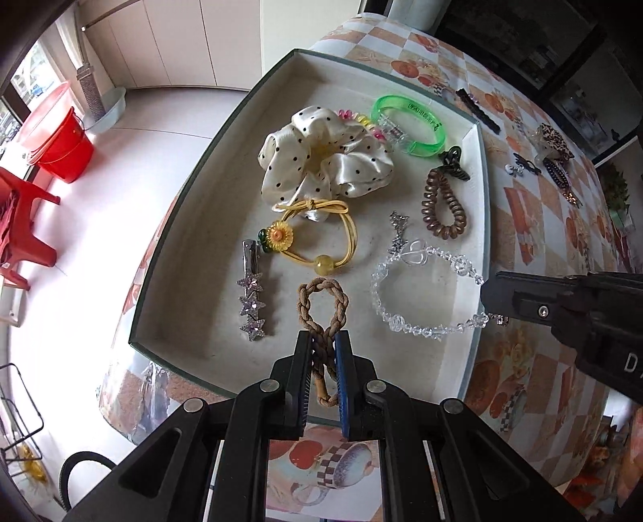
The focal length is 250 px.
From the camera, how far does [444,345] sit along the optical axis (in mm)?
168

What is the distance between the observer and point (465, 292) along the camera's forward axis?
0.167m

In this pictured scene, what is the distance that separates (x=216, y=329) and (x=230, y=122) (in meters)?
0.144

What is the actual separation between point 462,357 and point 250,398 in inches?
5.57

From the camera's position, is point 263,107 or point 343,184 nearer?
point 343,184

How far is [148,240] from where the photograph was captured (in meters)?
0.702

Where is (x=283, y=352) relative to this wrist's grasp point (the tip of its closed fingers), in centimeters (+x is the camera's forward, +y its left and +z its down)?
(1.9, 2.6, 1.4)

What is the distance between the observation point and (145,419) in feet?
0.423

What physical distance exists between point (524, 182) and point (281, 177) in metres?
0.309

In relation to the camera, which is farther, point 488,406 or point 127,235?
point 127,235

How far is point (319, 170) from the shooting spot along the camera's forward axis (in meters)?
0.151

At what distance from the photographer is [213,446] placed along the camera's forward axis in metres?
0.060

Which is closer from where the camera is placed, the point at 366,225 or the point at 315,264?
the point at 315,264

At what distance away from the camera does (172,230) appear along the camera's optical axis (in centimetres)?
12.7

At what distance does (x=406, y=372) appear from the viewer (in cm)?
16.0

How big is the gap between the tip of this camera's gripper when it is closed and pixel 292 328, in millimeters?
30

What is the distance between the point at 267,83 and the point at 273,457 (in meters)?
0.295

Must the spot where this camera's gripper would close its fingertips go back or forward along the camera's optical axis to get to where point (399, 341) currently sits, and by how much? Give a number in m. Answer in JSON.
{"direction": "forward", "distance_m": 0.032}

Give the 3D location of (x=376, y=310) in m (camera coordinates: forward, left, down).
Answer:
(0.163, -0.035, 0.024)

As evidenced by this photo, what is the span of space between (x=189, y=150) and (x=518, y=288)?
3.453 ft

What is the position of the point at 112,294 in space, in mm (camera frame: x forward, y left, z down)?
(644, 758, 72)

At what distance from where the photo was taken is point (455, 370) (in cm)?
14.7

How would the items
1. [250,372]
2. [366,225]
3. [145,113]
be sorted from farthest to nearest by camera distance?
1. [145,113]
2. [366,225]
3. [250,372]

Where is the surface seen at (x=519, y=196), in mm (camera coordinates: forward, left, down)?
(220, -236, -94)

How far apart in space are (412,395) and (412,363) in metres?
0.025

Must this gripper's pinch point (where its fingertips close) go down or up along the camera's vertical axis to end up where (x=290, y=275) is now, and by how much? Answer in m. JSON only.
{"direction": "up", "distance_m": 0.034}

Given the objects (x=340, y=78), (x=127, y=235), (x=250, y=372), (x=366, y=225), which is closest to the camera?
(x=250, y=372)
